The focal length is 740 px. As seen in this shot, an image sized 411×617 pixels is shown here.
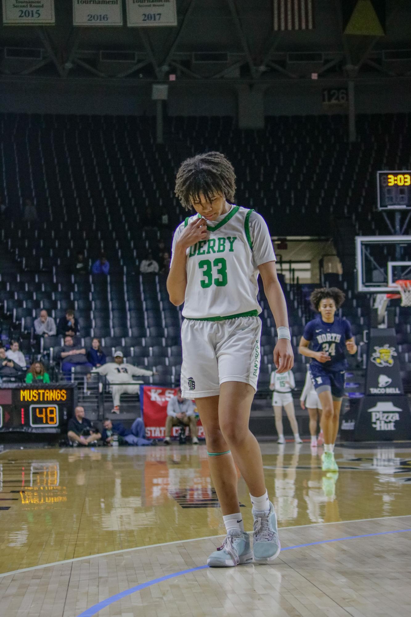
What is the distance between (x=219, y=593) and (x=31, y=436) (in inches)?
427

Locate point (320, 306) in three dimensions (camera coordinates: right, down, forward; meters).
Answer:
(1.26, -0.02, 8.09)

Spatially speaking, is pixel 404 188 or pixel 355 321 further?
pixel 355 321

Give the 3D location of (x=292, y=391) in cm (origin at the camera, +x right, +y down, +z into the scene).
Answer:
(202, 192, 1706)

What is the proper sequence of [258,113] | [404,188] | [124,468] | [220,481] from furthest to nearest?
[258,113], [404,188], [124,468], [220,481]

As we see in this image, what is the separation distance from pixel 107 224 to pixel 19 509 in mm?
18320

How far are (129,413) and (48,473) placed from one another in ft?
24.7

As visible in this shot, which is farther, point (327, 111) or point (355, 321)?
point (327, 111)

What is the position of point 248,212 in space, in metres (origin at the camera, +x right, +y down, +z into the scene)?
(0.22, -0.49, 3.77)

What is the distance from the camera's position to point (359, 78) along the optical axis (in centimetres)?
2645

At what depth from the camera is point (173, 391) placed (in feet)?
49.9

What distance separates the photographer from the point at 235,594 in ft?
9.37

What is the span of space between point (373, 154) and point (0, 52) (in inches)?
520

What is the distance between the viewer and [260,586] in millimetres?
2986

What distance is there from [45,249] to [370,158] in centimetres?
1181

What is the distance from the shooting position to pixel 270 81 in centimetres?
2641

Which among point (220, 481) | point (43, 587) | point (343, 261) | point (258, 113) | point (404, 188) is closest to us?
point (43, 587)

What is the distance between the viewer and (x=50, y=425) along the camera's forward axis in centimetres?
1330

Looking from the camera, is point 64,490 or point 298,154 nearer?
point 64,490

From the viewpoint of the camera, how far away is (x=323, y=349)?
800 cm

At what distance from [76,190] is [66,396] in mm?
12340

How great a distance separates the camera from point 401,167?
82.5ft

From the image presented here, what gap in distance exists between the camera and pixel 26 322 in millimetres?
18062
